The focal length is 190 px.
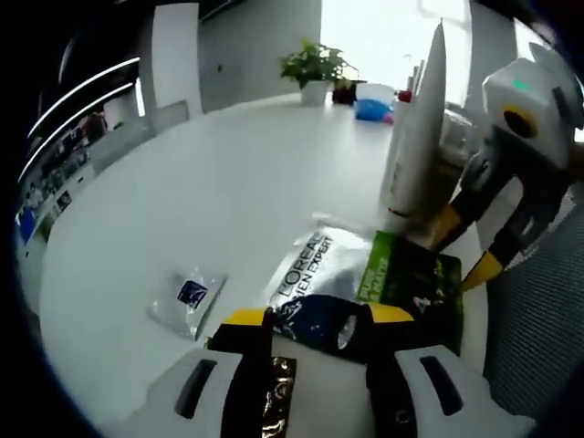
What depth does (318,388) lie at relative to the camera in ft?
0.275

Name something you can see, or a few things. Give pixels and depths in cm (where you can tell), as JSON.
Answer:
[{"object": "small clear sachet", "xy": [191, 297]}, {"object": "white round table", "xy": [228, 173], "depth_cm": 26.9}, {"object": "potted plant", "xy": [315, 69], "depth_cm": 67.7}, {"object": "grey mesh chair", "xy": [537, 320]}, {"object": "tall white tube", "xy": [416, 138], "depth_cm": 10.5}]

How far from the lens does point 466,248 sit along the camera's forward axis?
15.8cm

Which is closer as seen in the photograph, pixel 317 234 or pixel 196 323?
pixel 196 323

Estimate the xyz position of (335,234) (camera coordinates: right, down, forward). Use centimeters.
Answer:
(2.2, 0.9, 17.4)

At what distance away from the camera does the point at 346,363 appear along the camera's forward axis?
95 mm

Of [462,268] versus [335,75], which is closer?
[462,268]

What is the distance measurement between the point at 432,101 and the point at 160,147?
70.5 cm

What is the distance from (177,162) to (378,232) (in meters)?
0.406

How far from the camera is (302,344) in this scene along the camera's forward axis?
0.105m

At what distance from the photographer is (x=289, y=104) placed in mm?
801

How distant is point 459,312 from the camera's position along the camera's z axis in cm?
10.9

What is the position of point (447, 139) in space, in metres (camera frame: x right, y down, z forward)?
(0.102, -0.064, 0.108)

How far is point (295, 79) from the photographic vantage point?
2.377ft

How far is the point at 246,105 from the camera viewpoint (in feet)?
2.944

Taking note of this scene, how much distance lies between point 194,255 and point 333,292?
0.129 m

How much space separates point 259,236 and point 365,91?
620 mm

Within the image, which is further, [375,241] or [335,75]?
[335,75]
